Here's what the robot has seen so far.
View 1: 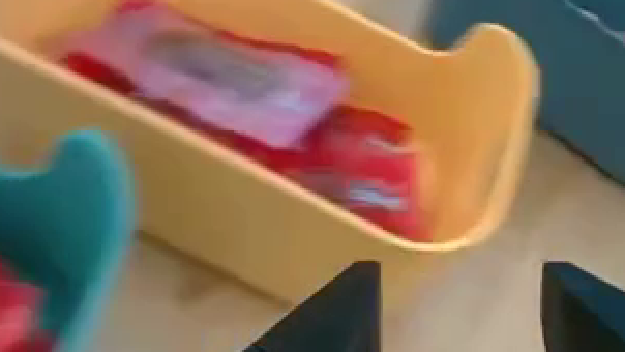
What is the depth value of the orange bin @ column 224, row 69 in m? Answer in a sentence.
I'd say 0.293 m.
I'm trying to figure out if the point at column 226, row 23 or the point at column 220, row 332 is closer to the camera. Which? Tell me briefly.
The point at column 220, row 332.
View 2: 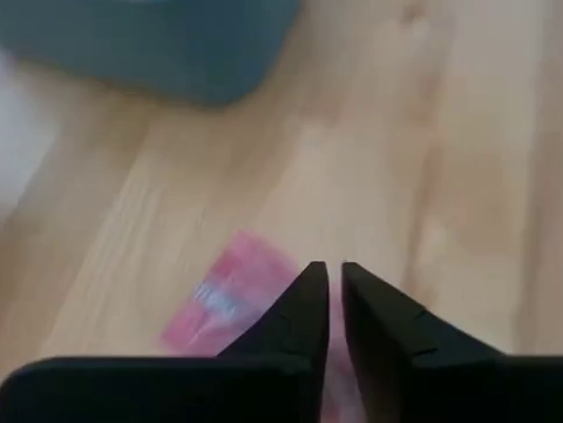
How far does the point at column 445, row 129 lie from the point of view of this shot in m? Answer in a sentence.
The camera is 0.184 m from the point at column 445, row 129.
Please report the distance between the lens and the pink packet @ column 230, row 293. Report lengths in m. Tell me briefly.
Roughly 0.165 m.
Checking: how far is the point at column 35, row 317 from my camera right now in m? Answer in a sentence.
I'd say 0.171 m.
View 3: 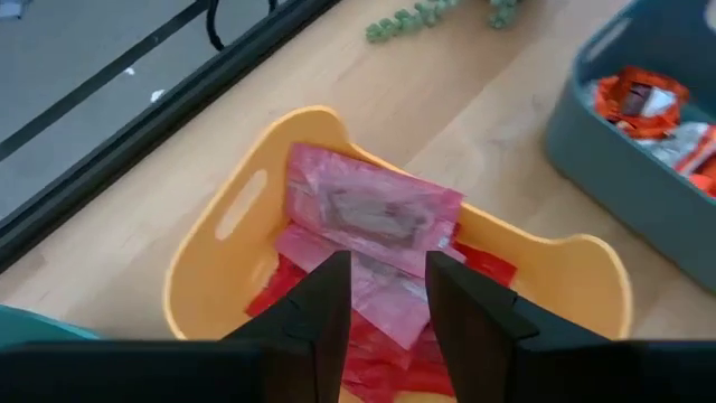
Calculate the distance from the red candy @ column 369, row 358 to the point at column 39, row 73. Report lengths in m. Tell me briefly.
~1.814 m
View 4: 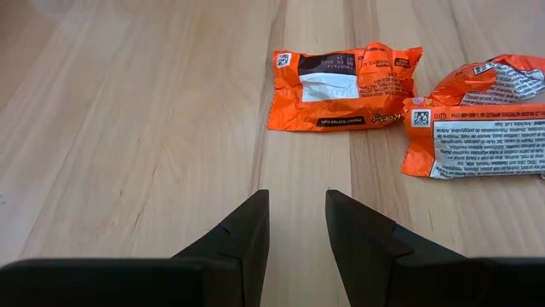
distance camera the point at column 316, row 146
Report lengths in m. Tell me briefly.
Close to 0.139 m.
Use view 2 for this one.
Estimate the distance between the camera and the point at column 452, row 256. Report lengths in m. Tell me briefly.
Estimated at 0.160 m.
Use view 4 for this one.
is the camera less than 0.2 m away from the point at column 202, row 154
Yes
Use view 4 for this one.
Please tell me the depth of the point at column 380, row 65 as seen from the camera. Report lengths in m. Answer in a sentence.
I'd estimate 0.134 m.
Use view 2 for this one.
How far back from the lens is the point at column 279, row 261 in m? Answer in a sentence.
I'd estimate 0.168 m.
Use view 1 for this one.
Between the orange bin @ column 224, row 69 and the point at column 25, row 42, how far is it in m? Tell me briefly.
approx 0.078 m
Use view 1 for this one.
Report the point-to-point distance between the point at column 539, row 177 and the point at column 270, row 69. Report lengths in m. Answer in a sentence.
I'd say 0.156 m.
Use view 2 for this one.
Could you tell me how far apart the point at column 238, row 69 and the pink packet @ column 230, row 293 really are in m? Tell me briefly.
Somewhere around 0.102 m.
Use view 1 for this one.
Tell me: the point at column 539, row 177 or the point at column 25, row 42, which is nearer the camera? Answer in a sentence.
It's the point at column 25, row 42.
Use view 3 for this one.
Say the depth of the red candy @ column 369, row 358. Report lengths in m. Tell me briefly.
About 0.217 m from the camera.
